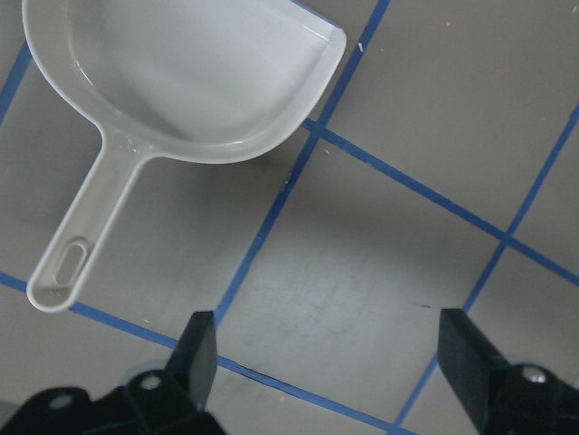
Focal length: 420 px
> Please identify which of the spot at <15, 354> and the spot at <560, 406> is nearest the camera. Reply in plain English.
the spot at <560, 406>
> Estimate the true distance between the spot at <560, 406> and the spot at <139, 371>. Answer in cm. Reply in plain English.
I'd say 38.2 centimeters.
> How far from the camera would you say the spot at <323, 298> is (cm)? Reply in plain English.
Roughly 42.1 centimeters.
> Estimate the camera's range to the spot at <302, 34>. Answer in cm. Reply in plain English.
Roughly 36.8 centimeters.
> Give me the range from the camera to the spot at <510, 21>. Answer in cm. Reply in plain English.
The camera is 40.8 centimeters from the spot at <510, 21>.
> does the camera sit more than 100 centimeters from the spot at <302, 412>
No.
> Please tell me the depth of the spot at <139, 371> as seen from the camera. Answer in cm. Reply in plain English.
Around 39.6 centimeters.
